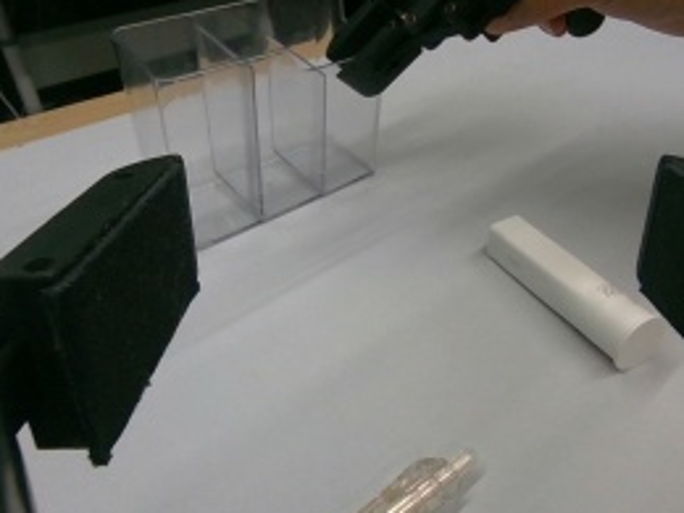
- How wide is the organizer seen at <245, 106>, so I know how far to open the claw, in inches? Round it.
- 4 inches
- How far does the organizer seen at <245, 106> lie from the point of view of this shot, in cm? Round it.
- 29 centimetres
